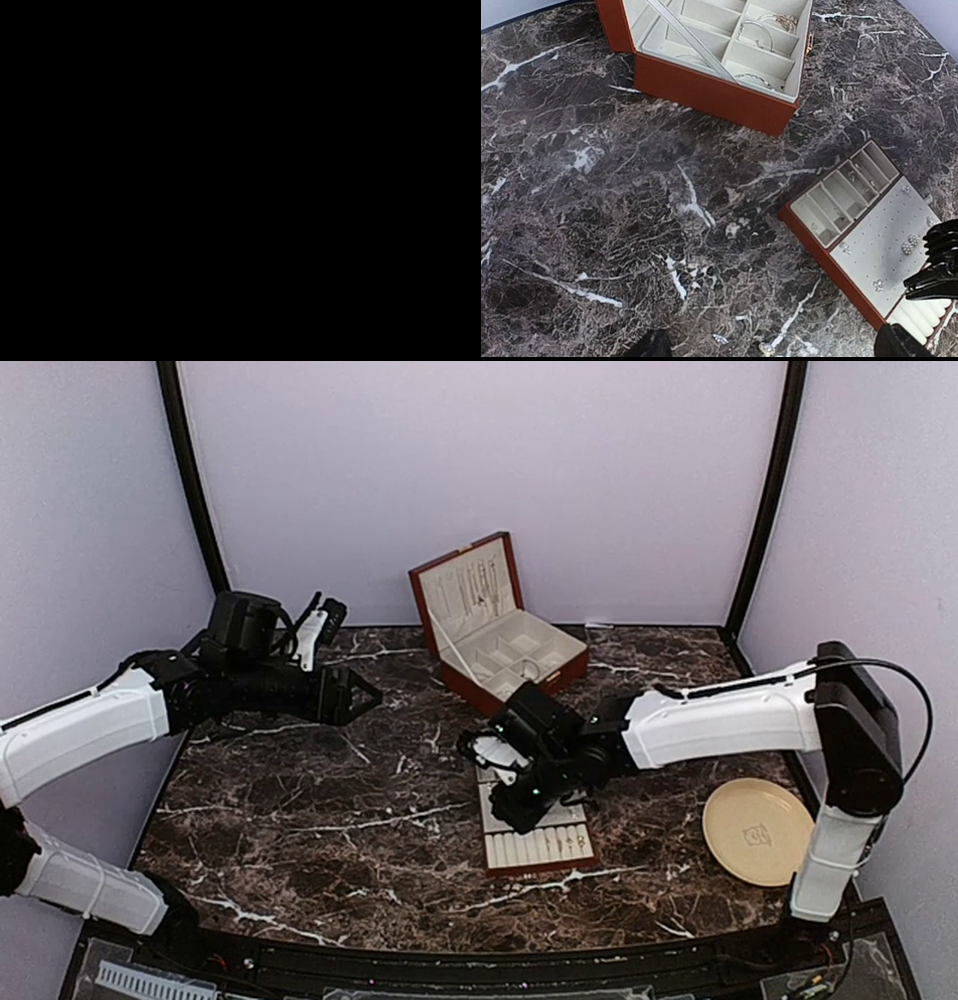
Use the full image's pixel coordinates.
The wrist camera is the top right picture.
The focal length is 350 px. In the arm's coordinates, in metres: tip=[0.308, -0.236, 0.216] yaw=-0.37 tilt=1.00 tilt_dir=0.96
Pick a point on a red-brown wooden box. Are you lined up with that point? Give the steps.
Red-brown wooden box: at (710, 94)
Spot straight below the gripper: (692, 346)
Error right in the image ≈ -0.005 m (measured parallel to the ground, though from here the point appears right of the landing spot)
Error up in the image ≈ 0.236 m
Image right, in the arm's axes = (cos(yaw), sin(yaw)) = (cos(-0.37), sin(-0.37)) = (0.932, -0.362)
Image up, in the arm's axes = (-sin(yaw), cos(yaw)) = (0.362, 0.932)
Move = error right × image right + error up × image up = -0.005 × (0.932, -0.362) + 0.236 × (0.362, 0.932) = (0.081, 0.222) m
New position = tip + move = (0.308, -0.236) + (0.081, 0.222) = (0.389, -0.014) m
Distance to move = √(0.081² + 0.222²) = 0.236 m
Lined up (within 0.02 m)? 0.236 ≥ 0.02, so no
